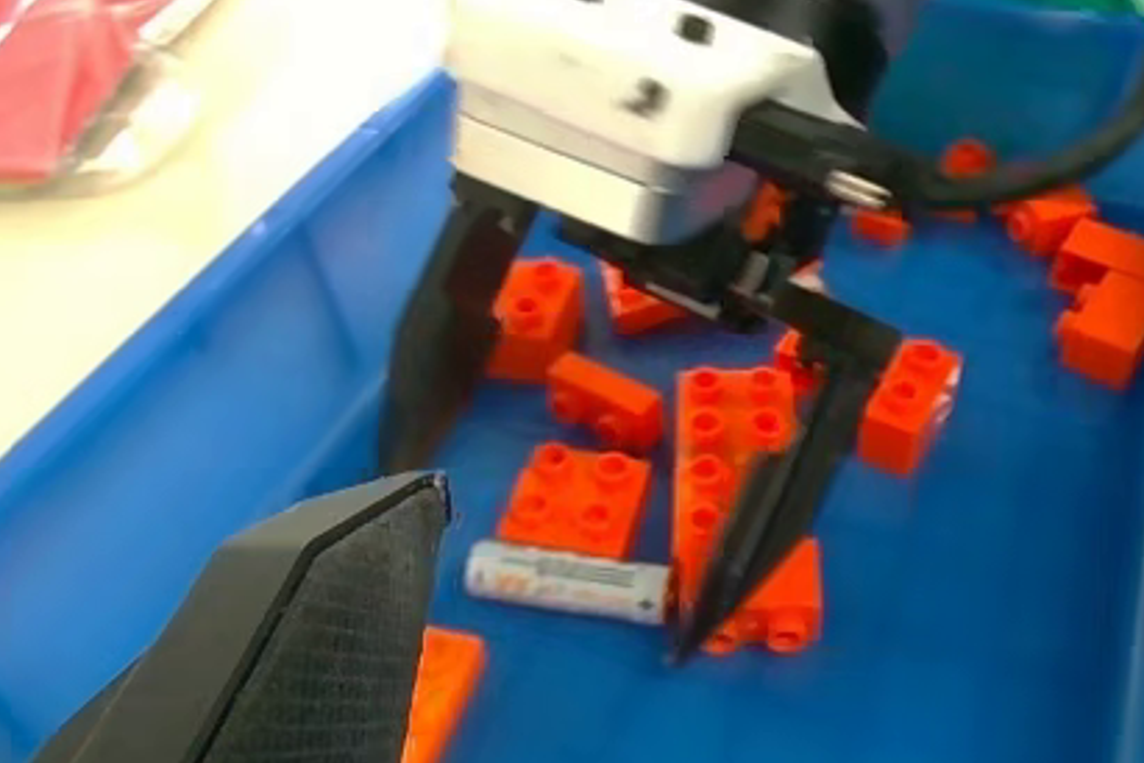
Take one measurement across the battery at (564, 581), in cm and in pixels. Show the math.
Actual span ≈ 4.8 cm
Edges: (465, 566), (669, 597)
Span in the image = √((669 − 465)² + (597 − 566)²) = 206 px
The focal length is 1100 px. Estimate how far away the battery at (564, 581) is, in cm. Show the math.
Distance = focal length × actual span / span in the image = 1100 × 4.8 / 206 = 25.6 cm
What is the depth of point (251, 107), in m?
0.423
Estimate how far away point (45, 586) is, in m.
0.213
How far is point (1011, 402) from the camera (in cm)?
29.2
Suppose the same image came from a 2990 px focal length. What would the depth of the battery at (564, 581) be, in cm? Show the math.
Distance = focal length × actual span / span in the image = 2990 × 4.8 / 206 = 69.7 cm
